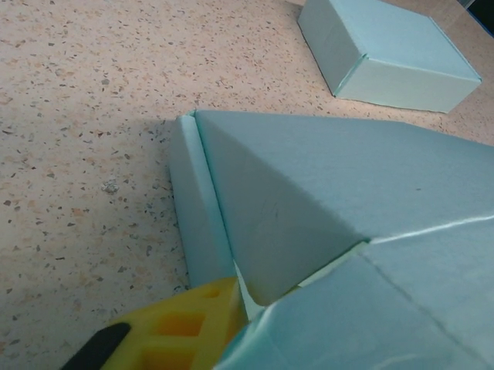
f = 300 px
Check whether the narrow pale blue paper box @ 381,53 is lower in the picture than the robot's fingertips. no
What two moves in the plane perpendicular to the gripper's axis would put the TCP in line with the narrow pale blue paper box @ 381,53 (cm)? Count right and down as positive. [10.1, -5.8]
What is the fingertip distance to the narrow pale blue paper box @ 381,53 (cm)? 22.2
